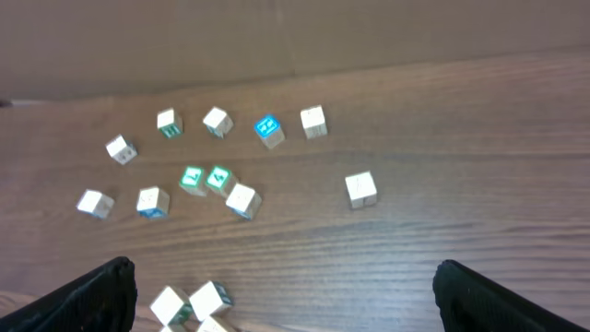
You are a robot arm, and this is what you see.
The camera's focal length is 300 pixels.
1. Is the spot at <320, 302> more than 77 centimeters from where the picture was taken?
No
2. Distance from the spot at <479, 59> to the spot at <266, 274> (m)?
0.422 meters
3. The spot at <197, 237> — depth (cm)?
39.9 centimeters
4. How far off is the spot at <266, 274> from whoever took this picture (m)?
0.352 meters
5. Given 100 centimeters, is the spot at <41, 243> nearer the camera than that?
Yes
